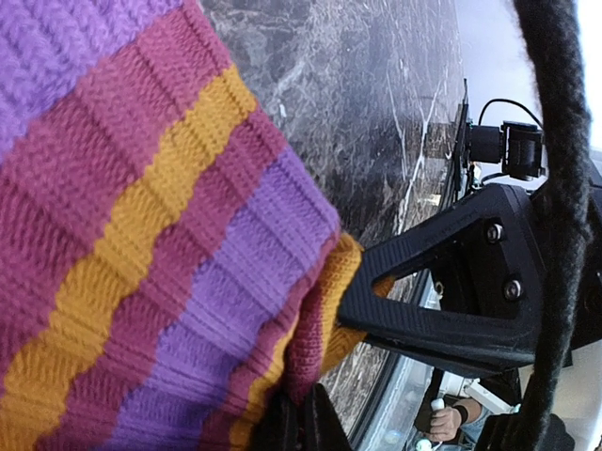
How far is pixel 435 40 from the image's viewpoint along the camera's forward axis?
262mm

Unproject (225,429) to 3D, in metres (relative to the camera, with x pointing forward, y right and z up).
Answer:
(0.064, -0.016, -0.047)

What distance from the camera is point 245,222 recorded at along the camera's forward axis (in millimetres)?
65

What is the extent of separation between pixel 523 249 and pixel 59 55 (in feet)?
0.429

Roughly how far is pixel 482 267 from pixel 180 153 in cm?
11.0

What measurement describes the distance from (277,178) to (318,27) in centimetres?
5.9

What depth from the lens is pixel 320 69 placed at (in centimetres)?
9.5

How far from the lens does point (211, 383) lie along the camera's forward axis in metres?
0.060

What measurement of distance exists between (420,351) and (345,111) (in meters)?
0.088

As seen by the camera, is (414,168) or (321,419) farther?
(414,168)

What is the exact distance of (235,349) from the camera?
6.5cm

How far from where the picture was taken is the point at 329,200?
4.32 inches

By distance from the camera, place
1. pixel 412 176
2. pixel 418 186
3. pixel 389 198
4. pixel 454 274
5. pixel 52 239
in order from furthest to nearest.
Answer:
1. pixel 418 186
2. pixel 412 176
3. pixel 389 198
4. pixel 454 274
5. pixel 52 239

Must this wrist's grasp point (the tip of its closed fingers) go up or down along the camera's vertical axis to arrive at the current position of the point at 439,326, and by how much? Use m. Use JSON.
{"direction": "up", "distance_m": 0.022}

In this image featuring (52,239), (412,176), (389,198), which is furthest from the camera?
(412,176)

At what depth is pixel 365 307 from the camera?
9.1cm

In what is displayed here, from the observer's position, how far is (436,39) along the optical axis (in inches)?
10.46

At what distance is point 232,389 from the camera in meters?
0.065

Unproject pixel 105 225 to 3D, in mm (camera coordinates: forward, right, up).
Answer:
(41, -27, 0)

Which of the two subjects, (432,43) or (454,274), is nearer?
(454,274)

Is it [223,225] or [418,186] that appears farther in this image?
[418,186]

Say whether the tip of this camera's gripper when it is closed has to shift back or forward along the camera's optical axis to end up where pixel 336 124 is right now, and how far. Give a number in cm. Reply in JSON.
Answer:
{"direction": "forward", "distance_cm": 1.7}

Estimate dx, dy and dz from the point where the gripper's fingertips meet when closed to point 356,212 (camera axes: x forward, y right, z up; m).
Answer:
(0.041, 0.024, 0.058)

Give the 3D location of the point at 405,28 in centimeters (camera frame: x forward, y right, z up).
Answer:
(17.2, 7.2, 12.7)

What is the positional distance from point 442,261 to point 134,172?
112 mm

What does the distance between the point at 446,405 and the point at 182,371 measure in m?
1.092

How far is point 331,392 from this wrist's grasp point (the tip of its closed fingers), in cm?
6.0
